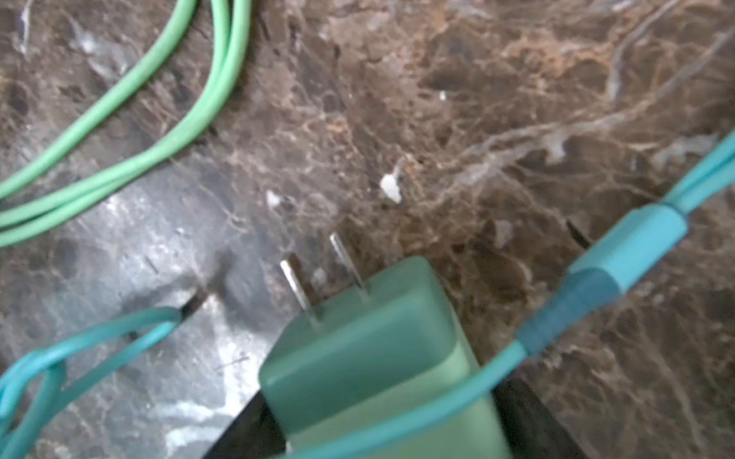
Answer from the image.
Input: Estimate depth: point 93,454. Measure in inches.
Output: 4.9 inches
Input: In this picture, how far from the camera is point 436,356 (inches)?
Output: 2.9 inches
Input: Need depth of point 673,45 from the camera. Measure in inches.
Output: 3.1 inches
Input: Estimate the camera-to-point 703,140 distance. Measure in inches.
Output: 3.2 inches
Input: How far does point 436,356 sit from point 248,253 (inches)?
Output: 2.2 inches
